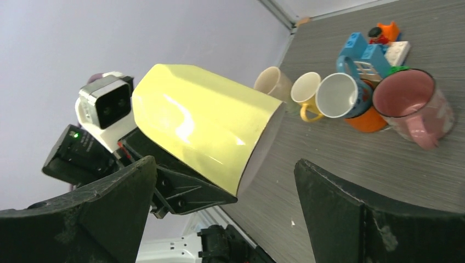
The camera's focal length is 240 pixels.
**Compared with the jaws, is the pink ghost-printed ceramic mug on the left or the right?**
To line up with the pink ghost-printed ceramic mug, the gripper must shift right.

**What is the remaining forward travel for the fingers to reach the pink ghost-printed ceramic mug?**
Along where the gripper points, the separation between its tips and the pink ghost-printed ceramic mug is 23.8 centimeters.

